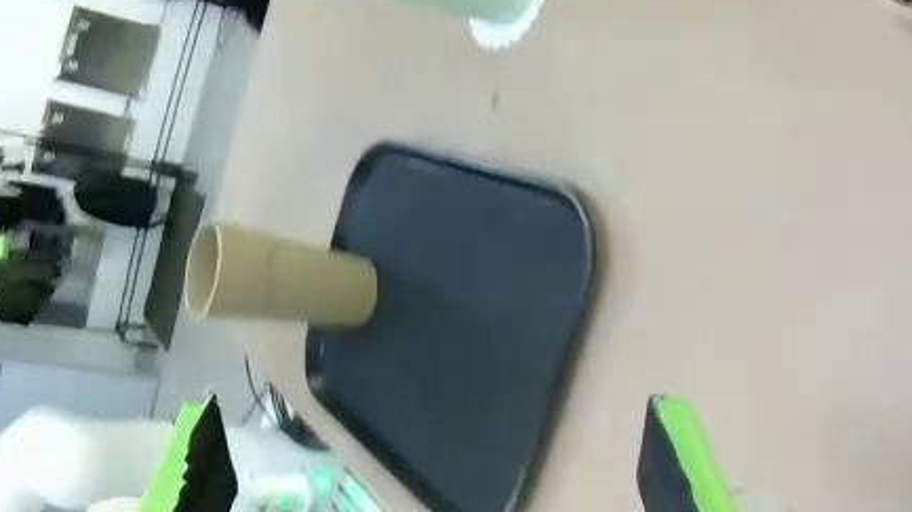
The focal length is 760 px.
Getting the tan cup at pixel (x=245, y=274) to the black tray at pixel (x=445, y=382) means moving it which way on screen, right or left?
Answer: right
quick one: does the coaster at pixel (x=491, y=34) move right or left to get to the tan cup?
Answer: left
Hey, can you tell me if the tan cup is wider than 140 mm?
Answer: no
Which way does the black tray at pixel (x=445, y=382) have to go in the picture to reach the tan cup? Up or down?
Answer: up
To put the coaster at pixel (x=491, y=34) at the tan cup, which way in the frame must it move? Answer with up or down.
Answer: down
